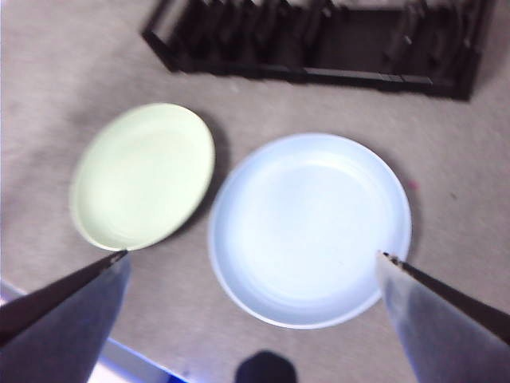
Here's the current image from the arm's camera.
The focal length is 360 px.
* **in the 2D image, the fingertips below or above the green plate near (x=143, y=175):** below
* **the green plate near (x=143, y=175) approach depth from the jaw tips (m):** 0.337
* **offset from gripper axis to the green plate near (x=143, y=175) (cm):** left 15.5, down 8.3
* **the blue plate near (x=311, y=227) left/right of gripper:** right
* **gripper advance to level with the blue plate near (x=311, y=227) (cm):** 22.2
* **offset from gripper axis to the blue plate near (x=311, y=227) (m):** right 0.053, down 0.101
